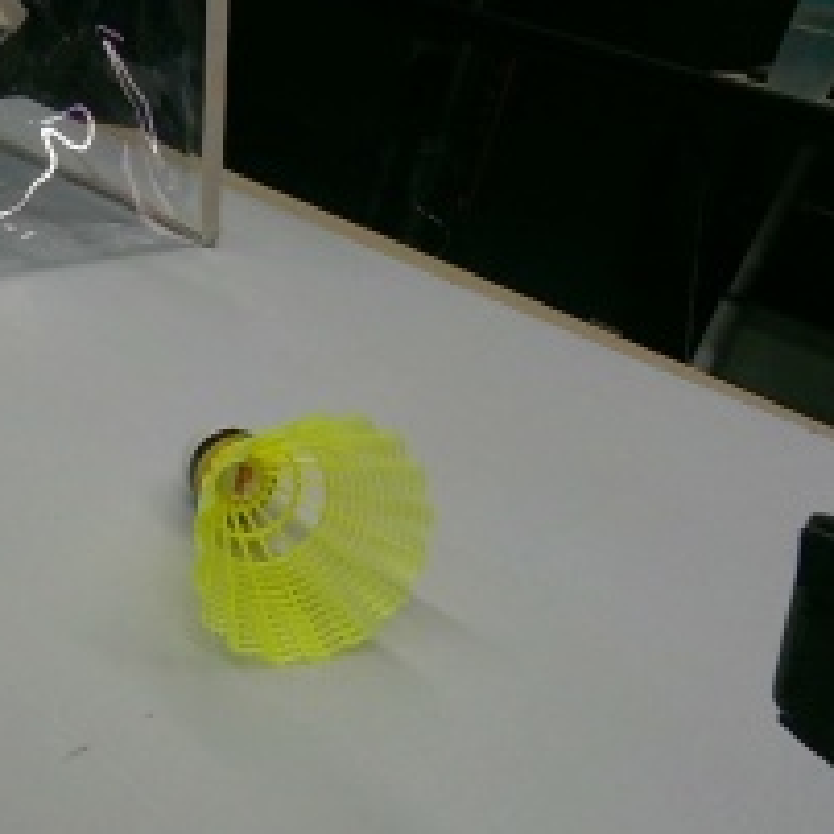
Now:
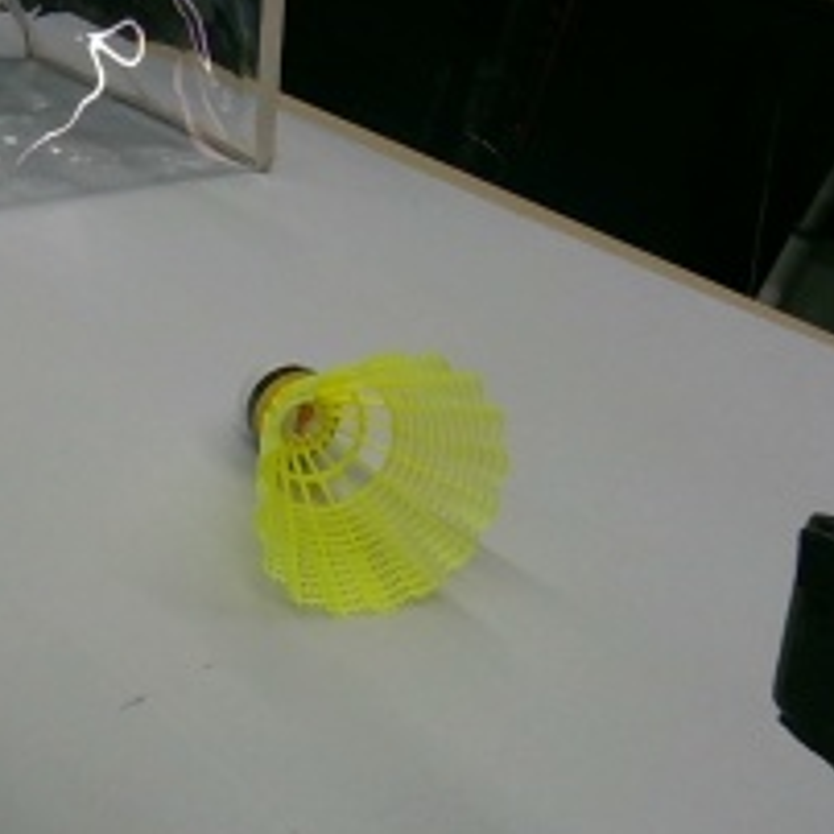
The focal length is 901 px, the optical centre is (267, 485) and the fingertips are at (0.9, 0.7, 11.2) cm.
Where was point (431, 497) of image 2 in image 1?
[363, 550]
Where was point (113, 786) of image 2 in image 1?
[58, 831]
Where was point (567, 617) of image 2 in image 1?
[498, 662]
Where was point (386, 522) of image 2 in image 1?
[321, 575]
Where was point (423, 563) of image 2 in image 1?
[356, 613]
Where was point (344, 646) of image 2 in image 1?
[281, 694]
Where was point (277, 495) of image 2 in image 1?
[216, 551]
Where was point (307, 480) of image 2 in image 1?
[246, 537]
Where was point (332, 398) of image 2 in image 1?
[269, 459]
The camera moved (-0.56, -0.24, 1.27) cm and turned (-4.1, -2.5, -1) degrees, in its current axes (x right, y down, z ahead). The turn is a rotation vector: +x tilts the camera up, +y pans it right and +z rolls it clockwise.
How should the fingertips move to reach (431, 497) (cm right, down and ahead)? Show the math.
In image 1: (363, 550)
Lens distortion: small
Without the rotation = (363, 550) rotated by (4.1, 2.5, 1) degrees = (402, 488)
Parallax in x = 402 - 431 = -29 px
Pixels from centre = 402 - 267 = 135 px
Depth = (focal length * move right - pixels from centre * move ahead) / parallax = (901 * (-0.56) - 135 * 1.27) / (-29) = (-504.56 - 171.45) / (-29) = -676.01 / (-29) = 23.3 cm
Right of the camera = (x - centre x) * depth / focal length = (431 - 267) * 23.3 / 901 = 4.2 cm
Down from the camera = (y - centre y) * depth / focal length = (497 - 485) * 23.3 / 901 = 0.3 cm
From the fingertips = (right, down, depth) - fingertips = (4.2, 0.3, 23.3) - (0.9, 0.7, 11.2) = (3.3, -0.4, 12.1) cm
Between the fingers? no
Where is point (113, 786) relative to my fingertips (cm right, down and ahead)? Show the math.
In image 1: (58, 831)
Lens distortion: small
Without the rotation = (58, 831) rotated by (4.1, 2.5, 1) degrees = (98, 753)
Parallax in y = 753 - 786 = -33 px
Pixels from centre = 753 - 485 = 268 px
Depth = (focal length * move down - pixels from centre * move ahead) / parallax = (901 * (-0.24) - 268 * 1.27) / (-33) = (-216.24 - 340.36) / (-33) = -556.6 / (-33) = 16.9 cm
Right of the camera = (x - centre x) * depth / focal length = (113 - 267) * 16.9 / 901 = -2.9 cm
Down from the camera = (y - centre y) * depth / focal length = (786 - 485) * 16.9 / 901 = 5.6 cm
From the fingertips = (right, down, depth) - fingertips = (-2.9, 5.6, 16.9) - (0.9, 0.7, 11.2) = (-3.8, 4.9, 5.7) cm
Between the fingers? no
